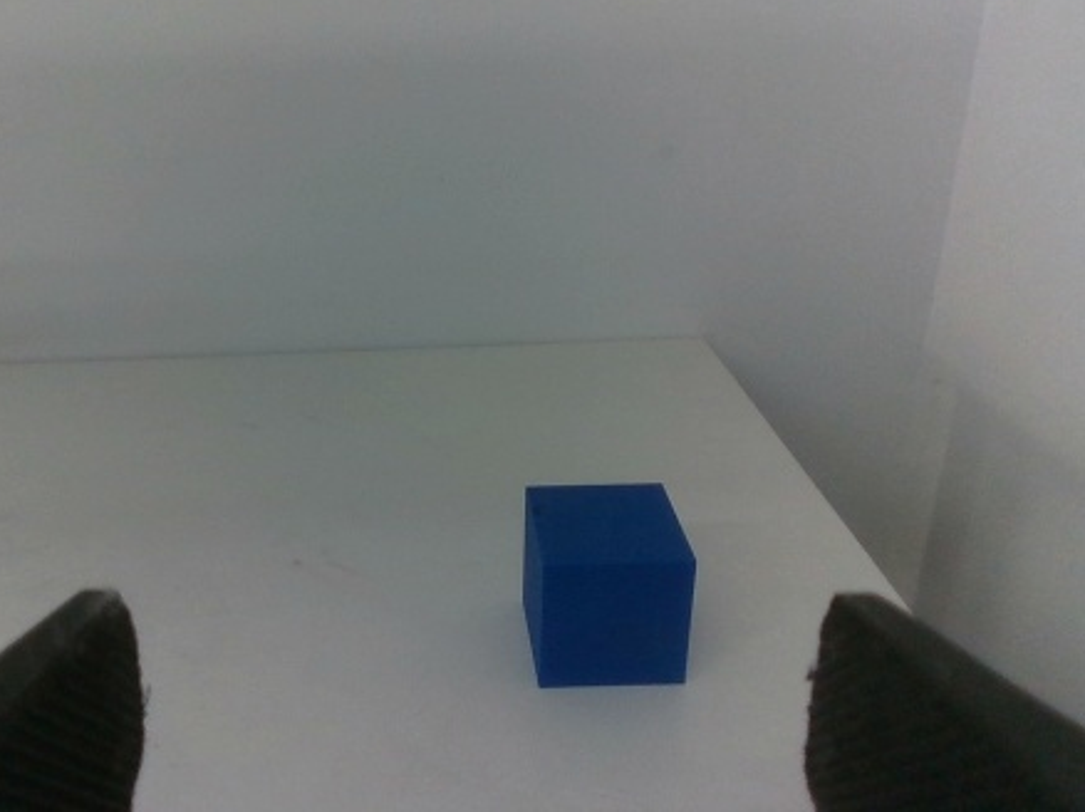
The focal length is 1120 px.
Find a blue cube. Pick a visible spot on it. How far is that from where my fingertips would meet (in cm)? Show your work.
Where the fingertips would meet: at (473, 674), depth ≈ 11.9 cm
Blue cube: at (610, 560), depth ≈ 36.0 cm
Forward = object depth - fingertip depth = 36.0 - 11.9 = 24.1 cm
Right of the fingertips ≈ 5.9 cm
Down from the fingertips ≈ 2.9 cm
Total distance = sqrt(forward^2 + right^2 + down^2) = sqrt(24.1^2 + 5.9^2 + 2.9^2) = 25.0 cm
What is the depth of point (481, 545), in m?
0.465
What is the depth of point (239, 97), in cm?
60.3
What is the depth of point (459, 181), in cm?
62.7
